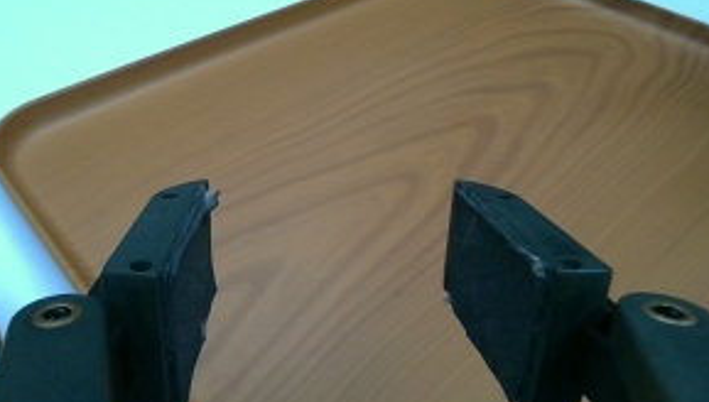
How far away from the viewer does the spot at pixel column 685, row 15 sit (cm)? 39.7 centimetres
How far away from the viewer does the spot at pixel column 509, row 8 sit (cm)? 37.4 centimetres
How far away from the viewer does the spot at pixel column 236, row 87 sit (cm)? 27.0 centimetres
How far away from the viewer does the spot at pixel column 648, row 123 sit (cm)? 29.0 centimetres
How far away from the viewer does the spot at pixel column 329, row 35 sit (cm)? 31.9 centimetres
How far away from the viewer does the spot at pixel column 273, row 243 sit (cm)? 19.9 centimetres
